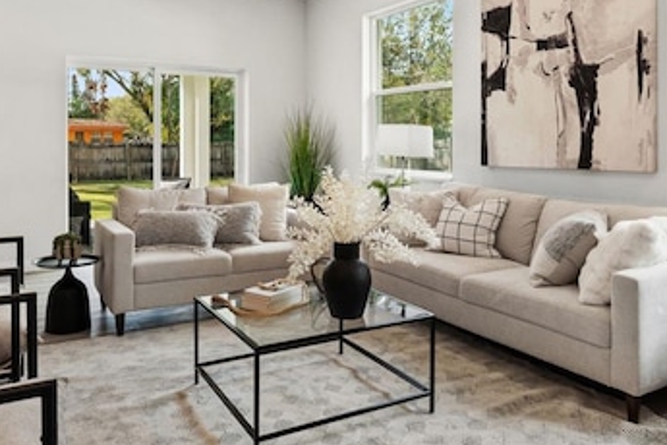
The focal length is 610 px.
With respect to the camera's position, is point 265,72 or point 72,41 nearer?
point 72,41

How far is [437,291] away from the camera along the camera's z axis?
3.51 metres

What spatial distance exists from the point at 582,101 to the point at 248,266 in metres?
2.35

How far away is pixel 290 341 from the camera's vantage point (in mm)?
2364

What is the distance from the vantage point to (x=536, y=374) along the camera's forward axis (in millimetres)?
3078

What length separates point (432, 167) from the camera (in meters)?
5.06

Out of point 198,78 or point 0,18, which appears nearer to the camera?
point 0,18

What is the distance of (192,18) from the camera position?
5.99 metres

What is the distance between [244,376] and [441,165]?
2574 mm

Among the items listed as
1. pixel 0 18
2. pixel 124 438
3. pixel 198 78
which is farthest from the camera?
pixel 198 78

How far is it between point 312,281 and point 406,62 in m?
2.78

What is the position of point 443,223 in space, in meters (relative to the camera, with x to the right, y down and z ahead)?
(0.70, -0.01, 3.87)

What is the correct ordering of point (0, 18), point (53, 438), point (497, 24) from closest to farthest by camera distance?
point (53, 438) < point (497, 24) < point (0, 18)

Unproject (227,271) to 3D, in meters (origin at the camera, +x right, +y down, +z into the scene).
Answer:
(-0.69, 0.31, 4.08)

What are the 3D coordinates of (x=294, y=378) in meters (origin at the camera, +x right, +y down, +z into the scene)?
(-0.18, 0.73, 3.05)

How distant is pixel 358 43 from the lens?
5.73m

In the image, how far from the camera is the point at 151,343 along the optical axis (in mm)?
3602

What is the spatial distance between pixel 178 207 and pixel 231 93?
2.44m

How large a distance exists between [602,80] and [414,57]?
2.02m

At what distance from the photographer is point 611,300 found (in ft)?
8.46

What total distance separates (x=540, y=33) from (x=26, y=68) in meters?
4.30

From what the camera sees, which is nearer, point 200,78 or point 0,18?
point 0,18

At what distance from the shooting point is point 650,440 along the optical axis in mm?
2428
